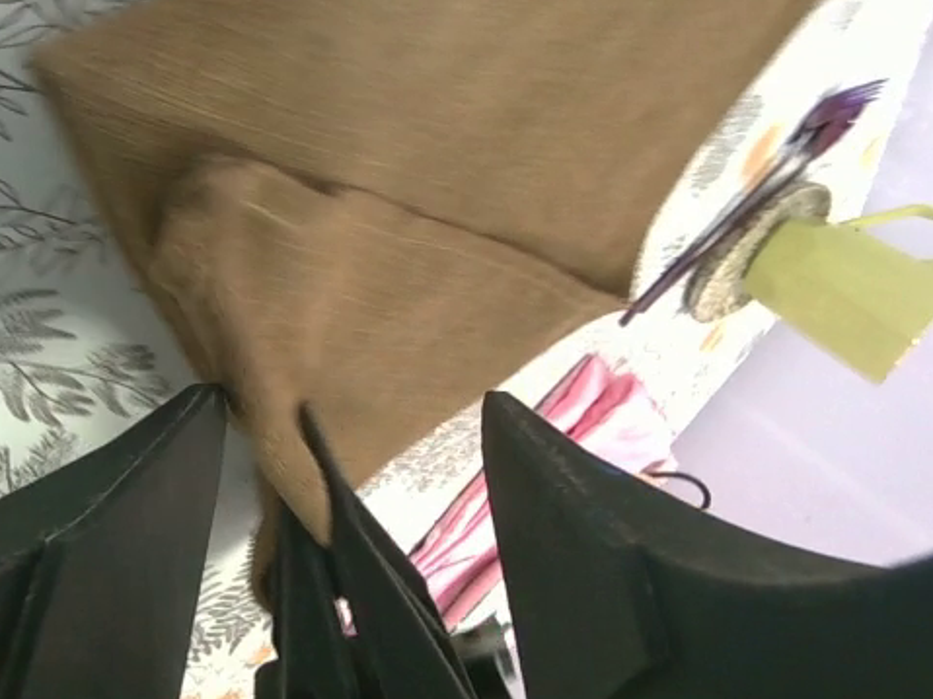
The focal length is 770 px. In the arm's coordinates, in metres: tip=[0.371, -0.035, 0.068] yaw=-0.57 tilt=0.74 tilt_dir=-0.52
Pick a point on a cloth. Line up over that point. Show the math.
Cloth: pixel (382, 154)
Where the gripper would land: (247, 310)
Error right in the image ≈ 0.051 m
Error up in the image ≈ 0.010 m
Image right, in the arm's axes = (cos(yaw), sin(yaw)) = (cos(-0.57), sin(-0.57)) = (0.842, -0.540)
Image up, in the arm's axes = (-sin(yaw), cos(yaw)) = (0.540, 0.842)
Move = error right × image right + error up × image up = 0.051 × (0.842, -0.540) + 0.010 × (0.540, 0.842) = (0.048, -0.019) m
Target = tip + move = (0.371, -0.035) + (0.048, -0.019) = (0.419, -0.054) m
Distance to move = √(0.048² + (-0.019)²) = 0.052 m
Lined up already (within 0.02 m)? 0.052 ≥ 0.02, so no
